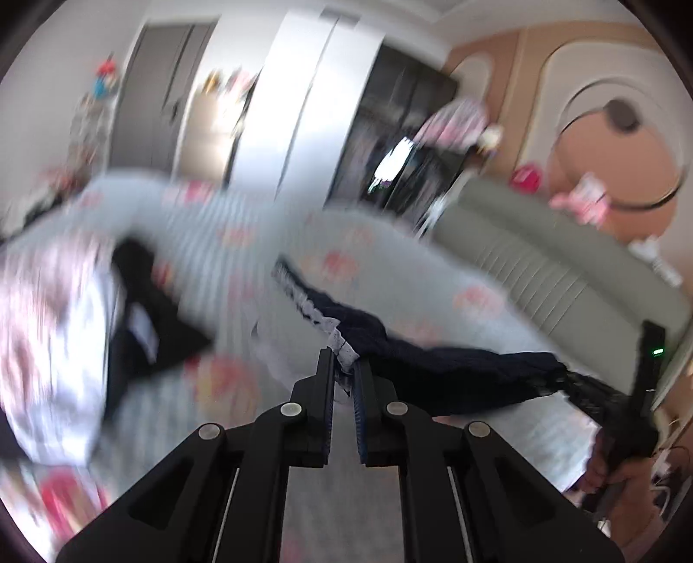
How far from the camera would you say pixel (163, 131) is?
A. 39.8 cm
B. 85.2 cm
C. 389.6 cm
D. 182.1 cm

D

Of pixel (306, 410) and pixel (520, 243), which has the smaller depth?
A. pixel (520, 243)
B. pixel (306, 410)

B

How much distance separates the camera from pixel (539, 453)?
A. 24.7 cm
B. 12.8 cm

A

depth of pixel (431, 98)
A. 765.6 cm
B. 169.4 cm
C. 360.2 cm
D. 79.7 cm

B

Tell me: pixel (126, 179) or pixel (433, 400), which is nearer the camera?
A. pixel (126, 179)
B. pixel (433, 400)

B

